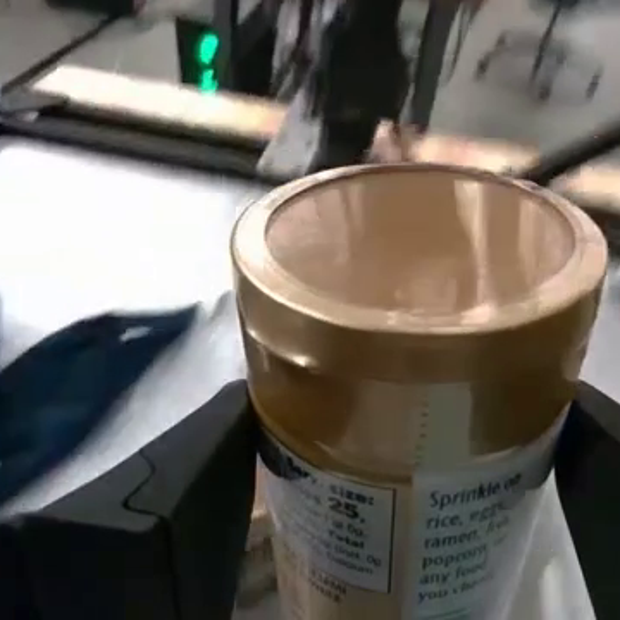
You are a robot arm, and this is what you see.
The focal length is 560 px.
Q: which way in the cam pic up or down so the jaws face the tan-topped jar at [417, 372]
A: Up.
